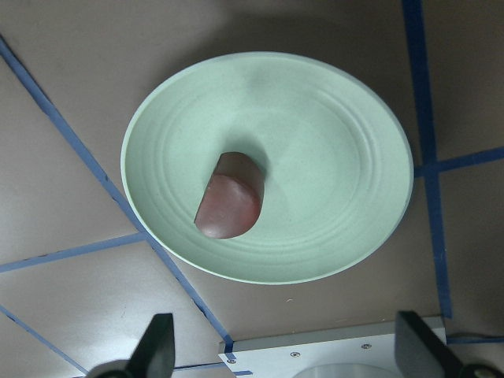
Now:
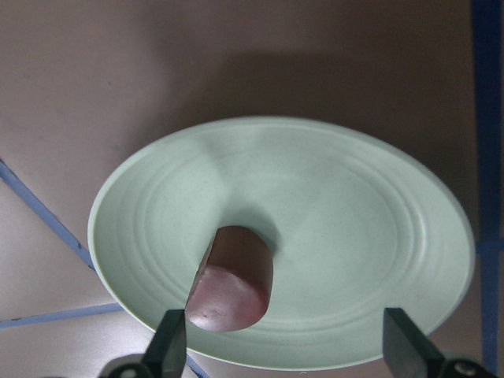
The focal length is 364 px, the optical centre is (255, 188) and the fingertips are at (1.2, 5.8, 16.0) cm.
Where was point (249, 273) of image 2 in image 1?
[246, 181]
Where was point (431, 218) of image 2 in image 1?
[382, 141]
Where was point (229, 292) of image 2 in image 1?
[231, 197]
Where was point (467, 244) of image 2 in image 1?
[408, 162]
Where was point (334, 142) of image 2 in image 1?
[308, 78]
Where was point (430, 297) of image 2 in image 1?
[385, 211]
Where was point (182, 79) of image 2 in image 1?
[198, 30]
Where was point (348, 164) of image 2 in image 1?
[319, 97]
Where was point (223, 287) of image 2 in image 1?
[226, 193]
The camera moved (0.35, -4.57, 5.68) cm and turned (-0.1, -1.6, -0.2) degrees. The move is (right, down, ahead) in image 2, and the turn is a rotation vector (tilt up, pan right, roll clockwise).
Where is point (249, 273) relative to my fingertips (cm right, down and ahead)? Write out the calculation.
Same point in image 1: (246, 181)
Lens distortion: small
With the camera's turn undone = (246, 181) rotated by (0.1, 1.6, 0.2) degrees = (256, 180)
Shift in y = 180 - 273 = -93 px
Pixels from centre = 180 - 188 = -8 px
Depth = (focal length * move down - pixels from centre * move ahead) / shift = (364 * (-4.57) - (-8) * 5.68) / (-93) = (-1663.48 - (-45.44)) / (-93) = -1618.04 / (-93) = 17.4 cm
Right of the camera = (x - centre x) * depth / focal length = (249 - 255) * 17.4 / 364 = -0.3 cm
Down from the camera = (y - centre y) * depth / focal length = (273 - 188) * 17.4 / 364 = 4.1 cm
From the fingertips = (right, down, depth) - fingertips = (-0.3, 4.1, 17.4) - (1.2, 5.8, 16.0) = (-1.5, -1.7, 1.4) cm
If I closed now, would that point be between the fingertips? maybe
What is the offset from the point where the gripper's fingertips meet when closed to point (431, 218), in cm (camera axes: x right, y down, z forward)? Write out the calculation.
Same point in image 1: (382, 141)
Lens distortion: small
With the camera's turn undone = (382, 141) rotated by (0.1, 1.6, 0.2) degrees = (394, 140)
Shift in y = 140 - 218 = -78 px
Pixels from centre = 140 - 188 = -48 px
Depth = (focal length * move down - pixels from centre * move ahead) / shift = (364 * (-4.57) - (-48) * 5.68) / (-78) = (-1663.48 - (-272.64)) / (-78) = -1390.84 / (-78) = 17.8 cm
Right of the camera = (x - centre x) * depth / focal length = (431 - 255) * 17.8 / 364 = 8.6 cm
Down from the camera = (y - centre y) * depth / focal length = (218 - 188) * 17.8 / 364 = 1.5 cm
From the fingertips = (right, down, depth) - fingertips = (8.6, 1.5, 17.8) - (1.2, 5.8, 16.0) = (7.4, -4.3, 1.8) cm
If I closed now, would that point be between the fingertips? no
